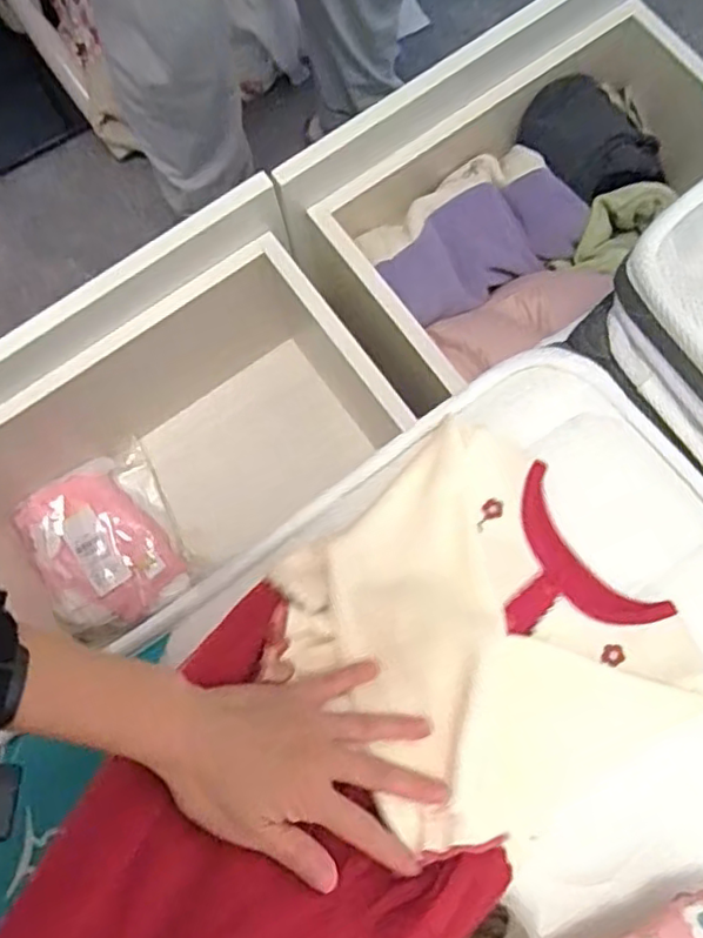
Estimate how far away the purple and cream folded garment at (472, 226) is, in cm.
79.9
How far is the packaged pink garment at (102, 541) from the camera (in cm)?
88.1
